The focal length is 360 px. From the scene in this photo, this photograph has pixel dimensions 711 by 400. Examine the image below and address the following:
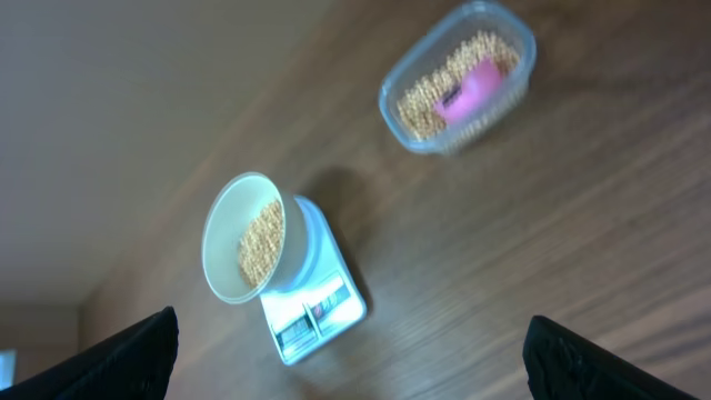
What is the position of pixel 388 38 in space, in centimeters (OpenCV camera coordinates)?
(5.4, -24.0, 53.7)

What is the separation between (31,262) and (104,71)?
0.536 metres

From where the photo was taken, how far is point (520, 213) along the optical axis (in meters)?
0.366

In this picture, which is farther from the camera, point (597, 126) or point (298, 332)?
point (298, 332)

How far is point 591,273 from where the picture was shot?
0.319 meters

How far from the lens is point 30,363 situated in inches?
33.34

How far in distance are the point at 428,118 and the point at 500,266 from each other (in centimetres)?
18.0

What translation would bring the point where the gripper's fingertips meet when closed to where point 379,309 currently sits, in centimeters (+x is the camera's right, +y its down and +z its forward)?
(3.3, 9.9, 34.2)

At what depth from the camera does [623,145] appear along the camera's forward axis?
327 millimetres

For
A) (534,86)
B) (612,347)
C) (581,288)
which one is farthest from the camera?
(534,86)

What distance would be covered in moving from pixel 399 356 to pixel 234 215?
0.299 m

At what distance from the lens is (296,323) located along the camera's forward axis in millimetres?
484

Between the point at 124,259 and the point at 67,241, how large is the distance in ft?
0.421

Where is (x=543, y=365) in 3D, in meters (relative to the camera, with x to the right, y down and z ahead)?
(0.046, 0.040, 0.085)

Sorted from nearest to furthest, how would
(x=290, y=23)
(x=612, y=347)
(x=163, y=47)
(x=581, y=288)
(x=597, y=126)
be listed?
(x=612, y=347) → (x=581, y=288) → (x=597, y=126) → (x=163, y=47) → (x=290, y=23)

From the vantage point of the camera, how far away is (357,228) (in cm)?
48.5

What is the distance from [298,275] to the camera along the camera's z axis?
0.469 meters

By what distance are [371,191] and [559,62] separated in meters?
0.259

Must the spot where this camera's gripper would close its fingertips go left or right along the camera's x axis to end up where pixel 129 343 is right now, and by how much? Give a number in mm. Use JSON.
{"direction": "left", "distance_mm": 46}

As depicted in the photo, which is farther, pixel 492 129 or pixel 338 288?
pixel 338 288

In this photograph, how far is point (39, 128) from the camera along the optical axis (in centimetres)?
59.2

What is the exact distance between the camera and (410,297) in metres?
0.416

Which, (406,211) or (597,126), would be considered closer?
(597,126)

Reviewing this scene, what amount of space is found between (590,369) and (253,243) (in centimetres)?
47.6

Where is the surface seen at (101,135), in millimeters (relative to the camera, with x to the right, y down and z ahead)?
(-452, -116, 644)

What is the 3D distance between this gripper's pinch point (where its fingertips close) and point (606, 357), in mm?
56

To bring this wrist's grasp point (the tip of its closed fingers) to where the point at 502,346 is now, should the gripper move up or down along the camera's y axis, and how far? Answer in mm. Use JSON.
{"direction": "down", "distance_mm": 108}
